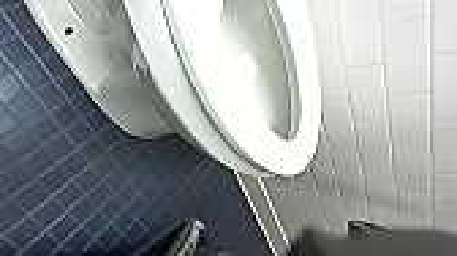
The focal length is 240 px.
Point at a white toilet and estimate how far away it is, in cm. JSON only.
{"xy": [197, 66], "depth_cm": 29.0}
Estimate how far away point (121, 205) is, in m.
0.644
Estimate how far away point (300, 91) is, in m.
0.464
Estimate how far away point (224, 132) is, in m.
0.335
